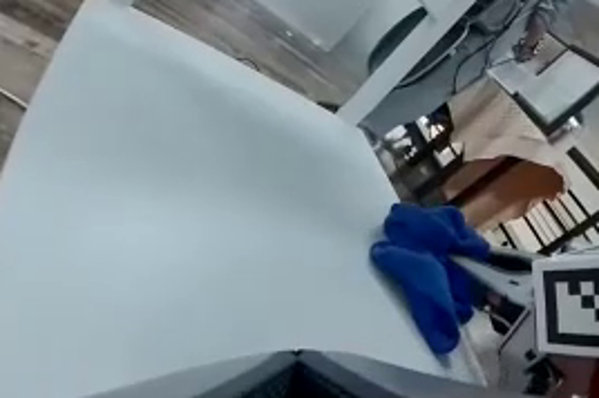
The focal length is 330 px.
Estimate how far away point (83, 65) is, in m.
0.202
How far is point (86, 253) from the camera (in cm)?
13.4
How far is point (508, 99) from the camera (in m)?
1.434
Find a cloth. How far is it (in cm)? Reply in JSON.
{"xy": [421, 235], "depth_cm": 31.9}
